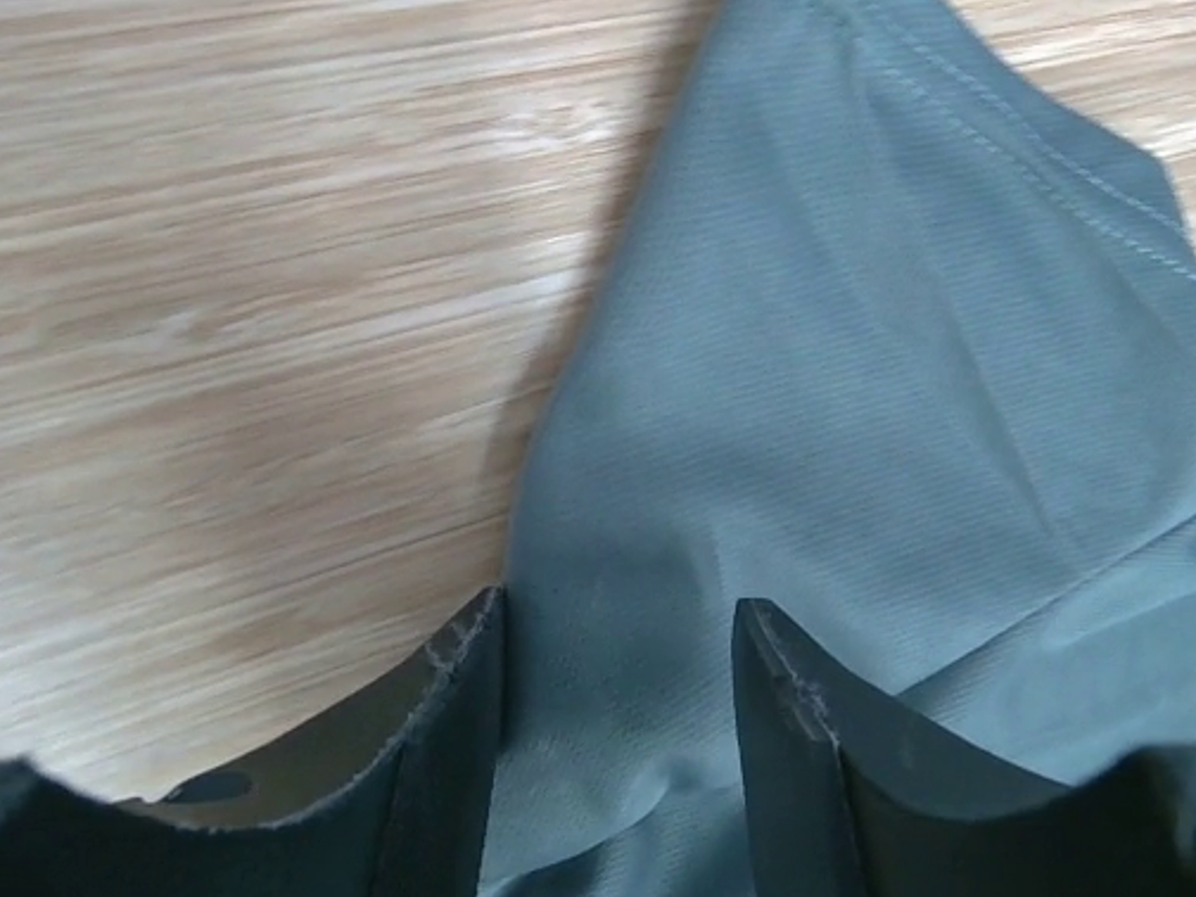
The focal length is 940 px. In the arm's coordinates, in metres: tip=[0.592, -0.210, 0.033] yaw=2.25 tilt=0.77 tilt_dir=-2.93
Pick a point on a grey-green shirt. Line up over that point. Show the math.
Grey-green shirt: pixel (881, 342)
Spot straight below the gripper: (623, 602)
Offset right in the picture ~ 0.050 m
Offset up in the picture ~ 0.039 m
Picture right, in the arm's axes = (cos(yaw), sin(yaw)) = (cos(2.25), sin(2.25)) = (-0.628, 0.778)
Picture up, in the arm's axes = (-sin(yaw), cos(yaw)) = (-0.778, -0.628)
Move = offset right * picture right + offset up * picture up = 0.050 * (-0.628, 0.778) + 0.039 * (-0.778, -0.628) = (-0.062, 0.014) m
Target = tip + move = (0.592, -0.210) + (-0.062, 0.014) = (0.530, -0.196) m
Length of the move = sqrt((-0.062)**2 + 0.014**2) = 0.064 m
Already lined up (within 0.02 m)? 0.064 >= 0.02, so no
